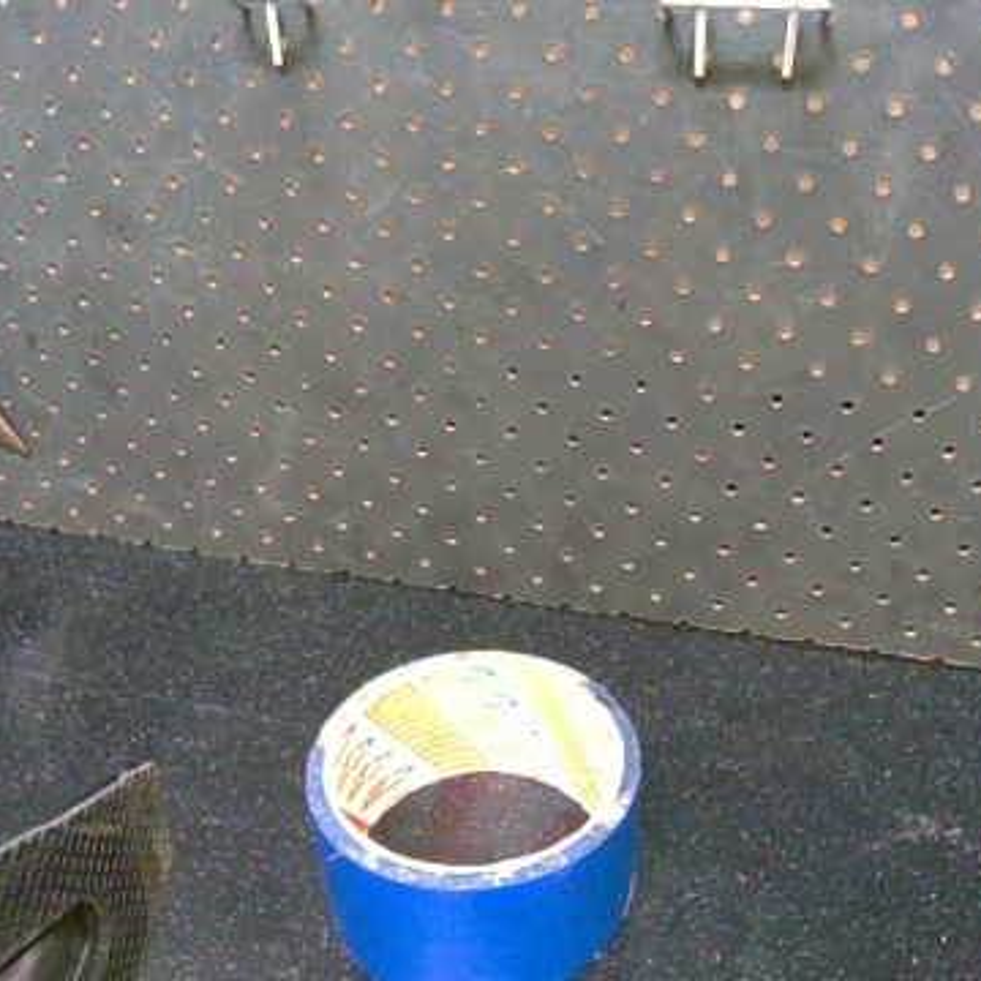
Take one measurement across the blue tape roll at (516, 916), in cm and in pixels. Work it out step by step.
True size ≈ 8.5 cm
Edge pixels: (312, 816), (636, 816)
Size in pixels = 636 − 312 = 324 px
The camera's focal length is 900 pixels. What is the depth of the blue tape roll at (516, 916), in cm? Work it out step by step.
Depth = focal length × true size ÷ size in pixels = 900 × 8.5 ÷ 324 = 23.6 cm
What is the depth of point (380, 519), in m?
0.394
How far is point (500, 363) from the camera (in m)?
0.352
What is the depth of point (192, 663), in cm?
35.5
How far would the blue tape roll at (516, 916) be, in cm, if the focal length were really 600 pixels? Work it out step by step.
Depth = focal length × true size ÷ size in pixels = 600 × 8.5 ÷ 324 = 15.7 cm
